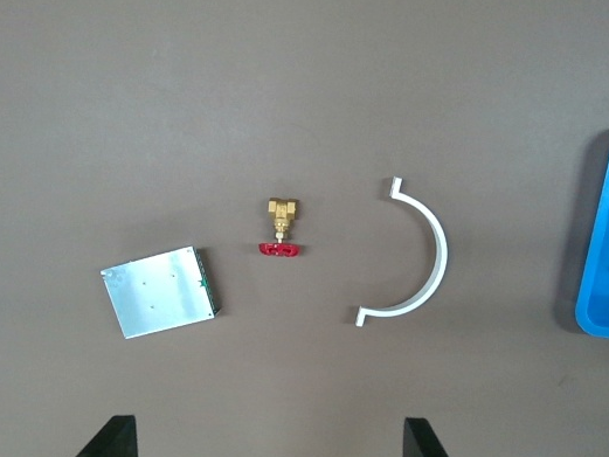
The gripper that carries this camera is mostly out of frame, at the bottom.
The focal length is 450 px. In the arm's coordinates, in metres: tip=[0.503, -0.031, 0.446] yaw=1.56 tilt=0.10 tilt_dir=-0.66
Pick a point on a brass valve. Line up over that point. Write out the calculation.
Brass valve: pixel (283, 210)
Going straight down, the gripper lands at: (311, 260)
Error right in the picture ≈ -0.034 m
Error up in the picture ≈ 0.069 m
Picture right, in the arm's axes = (cos(yaw), sin(yaw)) = (cos(1.56), sin(1.56)) = (0.011, 1.000)
Picture up, in the arm's axes = (-sin(yaw), cos(yaw)) = (-1.000, 0.011)
Move = error right × picture right + error up × picture up = -0.034 × (0.011, 1.000) + 0.069 × (-1.000, 0.011) = (-0.069, -0.033) m
New position = tip + move = (0.503, -0.031) + (-0.069, -0.033) = (0.434, -0.064) m
Distance to move = √((-0.069)² + (-0.033)²) = 0.076 m
Lined up before moving (within 0.02 m)? 0.076 ≥ 0.02, so no
